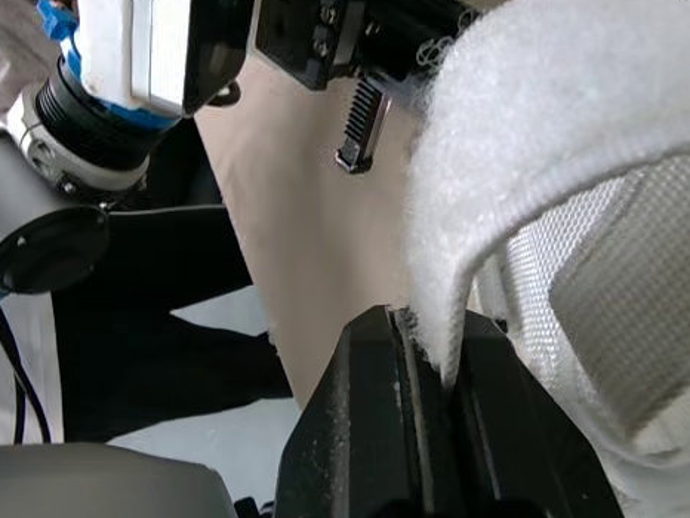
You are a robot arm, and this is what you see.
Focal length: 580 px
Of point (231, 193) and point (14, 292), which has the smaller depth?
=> point (14, 292)
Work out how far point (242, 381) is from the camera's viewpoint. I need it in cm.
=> 86.6
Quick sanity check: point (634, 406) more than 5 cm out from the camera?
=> yes
